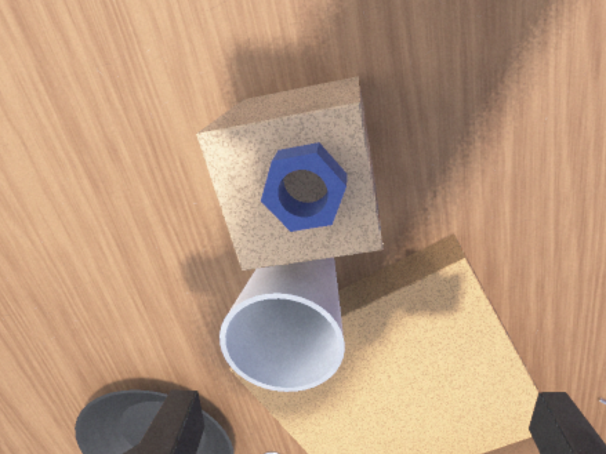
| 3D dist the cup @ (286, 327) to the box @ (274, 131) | 14.2 cm |
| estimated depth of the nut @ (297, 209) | 19.5 cm |
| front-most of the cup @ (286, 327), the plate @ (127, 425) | the cup |
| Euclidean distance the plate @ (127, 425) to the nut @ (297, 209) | 33.6 cm |
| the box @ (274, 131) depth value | 19.1 cm |
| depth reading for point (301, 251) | 21.5 cm |
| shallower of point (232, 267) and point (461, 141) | point (461, 141) |
